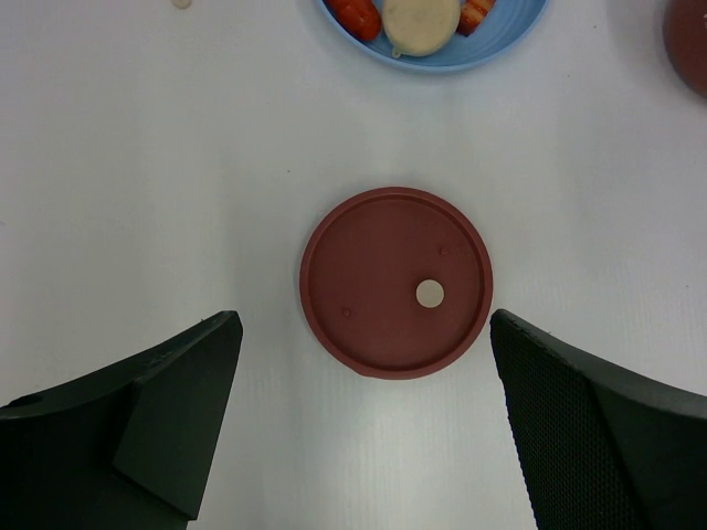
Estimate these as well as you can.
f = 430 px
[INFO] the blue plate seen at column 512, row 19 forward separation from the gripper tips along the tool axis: 30.3cm.
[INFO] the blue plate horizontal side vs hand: Right.
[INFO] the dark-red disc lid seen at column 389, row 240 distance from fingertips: 19.1cm.
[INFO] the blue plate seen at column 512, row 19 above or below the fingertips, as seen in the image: Above.
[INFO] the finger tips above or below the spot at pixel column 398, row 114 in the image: Below.
